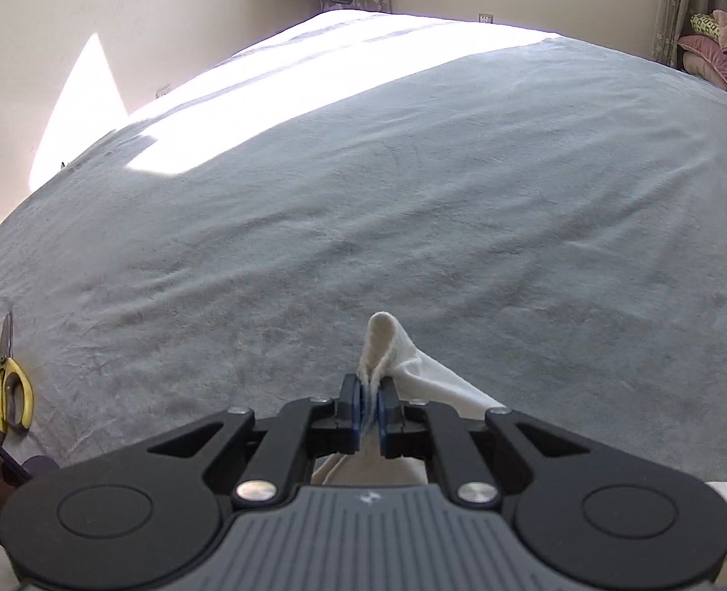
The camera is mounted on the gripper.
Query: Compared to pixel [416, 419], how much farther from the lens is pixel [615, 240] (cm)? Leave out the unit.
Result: 19.3
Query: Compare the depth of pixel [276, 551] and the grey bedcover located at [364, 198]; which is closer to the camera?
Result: pixel [276, 551]
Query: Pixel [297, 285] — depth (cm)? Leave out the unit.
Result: 29.2
